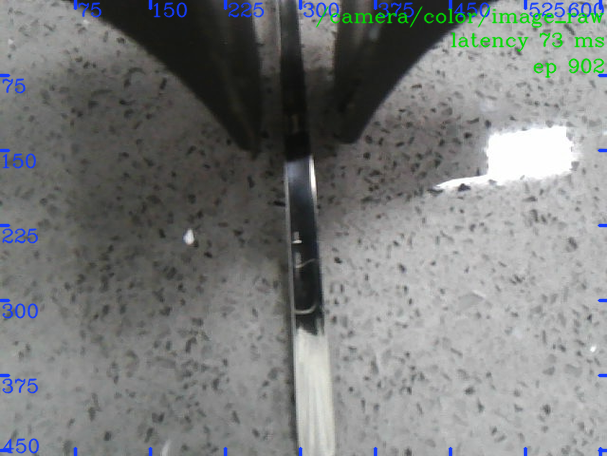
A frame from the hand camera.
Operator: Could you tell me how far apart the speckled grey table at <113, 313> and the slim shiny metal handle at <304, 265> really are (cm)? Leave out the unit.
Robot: 4.9
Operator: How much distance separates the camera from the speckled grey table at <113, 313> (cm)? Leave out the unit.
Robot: 11.7
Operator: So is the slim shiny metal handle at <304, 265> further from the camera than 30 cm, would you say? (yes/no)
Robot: No.
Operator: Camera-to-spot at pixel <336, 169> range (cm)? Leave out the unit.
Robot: 12.3
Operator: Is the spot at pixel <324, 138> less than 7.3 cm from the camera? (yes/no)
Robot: No.
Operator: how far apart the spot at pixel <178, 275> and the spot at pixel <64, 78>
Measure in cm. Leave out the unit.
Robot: 6.2
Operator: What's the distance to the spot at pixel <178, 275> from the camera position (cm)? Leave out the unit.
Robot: 11.9
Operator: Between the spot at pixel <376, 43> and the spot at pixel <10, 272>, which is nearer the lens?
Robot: spot at pixel <376, 43>
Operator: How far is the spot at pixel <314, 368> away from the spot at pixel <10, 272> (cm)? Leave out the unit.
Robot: 8.0
